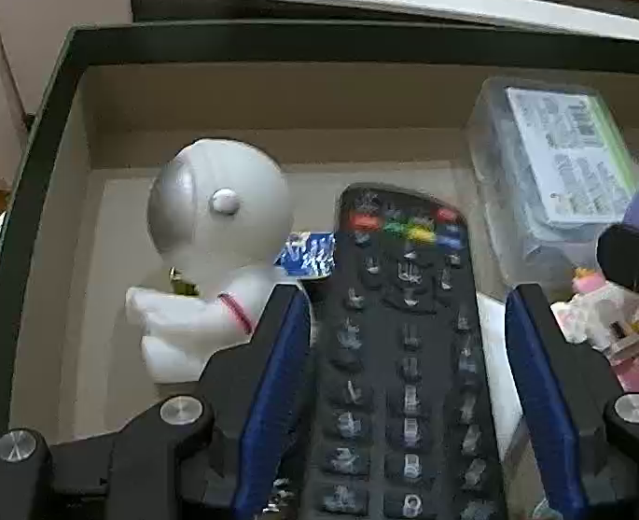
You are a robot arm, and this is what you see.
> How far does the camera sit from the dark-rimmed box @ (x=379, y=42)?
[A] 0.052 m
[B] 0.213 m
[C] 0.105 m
B
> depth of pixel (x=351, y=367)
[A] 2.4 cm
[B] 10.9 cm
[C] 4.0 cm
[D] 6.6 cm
B
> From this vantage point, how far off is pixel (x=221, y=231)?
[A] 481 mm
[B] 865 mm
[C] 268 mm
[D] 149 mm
D
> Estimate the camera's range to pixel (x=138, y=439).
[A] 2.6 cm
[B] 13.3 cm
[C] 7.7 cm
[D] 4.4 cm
C
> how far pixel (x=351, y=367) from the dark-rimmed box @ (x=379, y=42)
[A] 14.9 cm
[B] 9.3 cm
A
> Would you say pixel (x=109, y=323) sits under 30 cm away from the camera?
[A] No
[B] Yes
B
